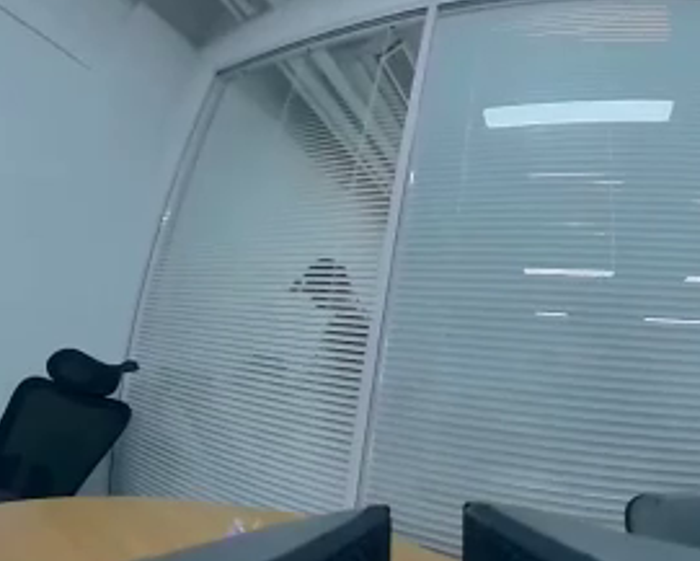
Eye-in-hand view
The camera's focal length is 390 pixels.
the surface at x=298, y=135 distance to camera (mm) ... 1391
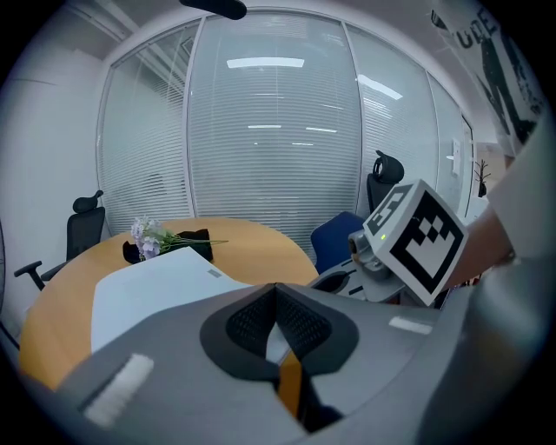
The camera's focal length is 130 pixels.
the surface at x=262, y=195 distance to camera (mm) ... 779
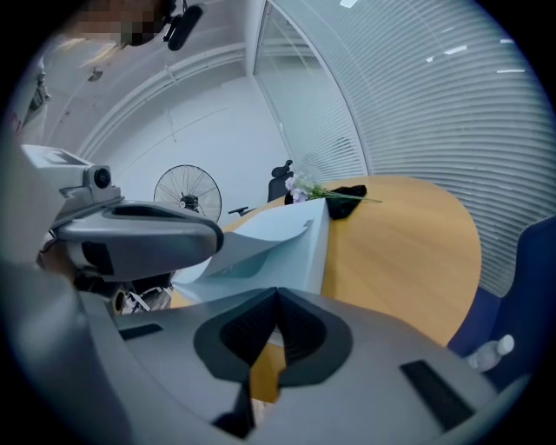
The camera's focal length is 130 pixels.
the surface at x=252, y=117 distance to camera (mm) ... 1500
